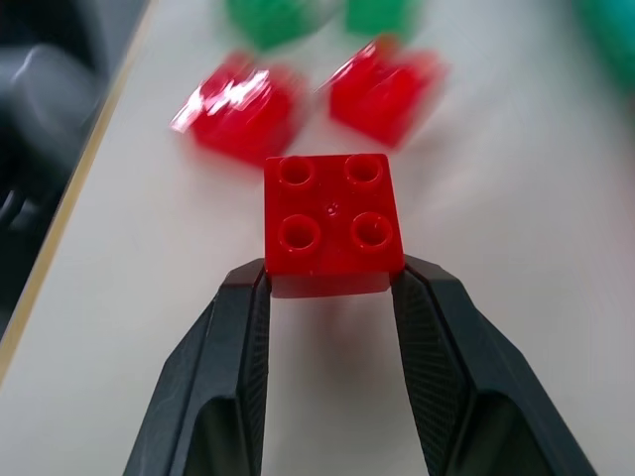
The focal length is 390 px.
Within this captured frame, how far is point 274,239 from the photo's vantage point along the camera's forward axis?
0.088m

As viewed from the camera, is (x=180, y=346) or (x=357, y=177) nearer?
(x=180, y=346)

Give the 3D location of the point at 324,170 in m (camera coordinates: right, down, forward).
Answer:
(0.003, -0.016, 0.095)

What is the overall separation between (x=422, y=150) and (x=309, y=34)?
0.084 meters

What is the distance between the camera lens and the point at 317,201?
0.303 feet

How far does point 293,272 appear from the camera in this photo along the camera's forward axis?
8.5 centimetres

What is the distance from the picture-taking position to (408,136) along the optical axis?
15.1 cm

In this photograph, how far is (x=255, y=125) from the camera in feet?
0.440

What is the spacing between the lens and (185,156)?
0.484ft

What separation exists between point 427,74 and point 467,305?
10.4cm

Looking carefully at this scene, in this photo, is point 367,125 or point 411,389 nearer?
point 411,389

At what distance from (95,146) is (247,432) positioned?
5.31 inches

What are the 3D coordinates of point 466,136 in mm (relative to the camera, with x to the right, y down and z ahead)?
(59, -39, 150)

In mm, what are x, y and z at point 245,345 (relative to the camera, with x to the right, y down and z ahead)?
(-11, 18, 65)

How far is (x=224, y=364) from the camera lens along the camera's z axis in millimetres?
62

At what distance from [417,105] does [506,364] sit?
0.342 ft

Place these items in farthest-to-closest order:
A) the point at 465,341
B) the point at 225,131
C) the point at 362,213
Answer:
1. the point at 225,131
2. the point at 362,213
3. the point at 465,341

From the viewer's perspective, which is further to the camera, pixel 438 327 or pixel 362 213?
pixel 362 213

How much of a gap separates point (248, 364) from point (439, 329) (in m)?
0.032

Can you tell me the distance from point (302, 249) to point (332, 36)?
0.138 metres

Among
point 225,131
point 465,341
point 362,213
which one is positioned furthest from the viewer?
point 225,131

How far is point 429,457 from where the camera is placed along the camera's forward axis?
0.074m

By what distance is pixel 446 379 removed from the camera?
0.208 ft
